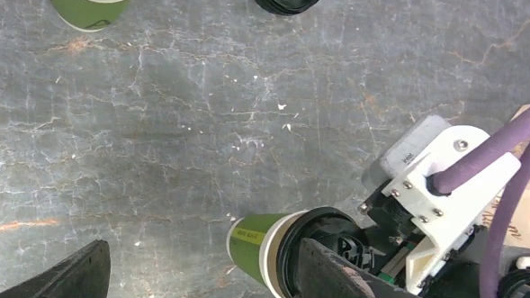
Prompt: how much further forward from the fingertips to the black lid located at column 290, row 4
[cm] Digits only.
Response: 36.2

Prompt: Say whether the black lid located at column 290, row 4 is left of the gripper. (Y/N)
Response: N

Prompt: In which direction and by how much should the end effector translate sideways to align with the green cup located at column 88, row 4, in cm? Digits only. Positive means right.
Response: -8.6

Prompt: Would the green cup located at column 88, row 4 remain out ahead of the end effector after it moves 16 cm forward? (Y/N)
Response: Y

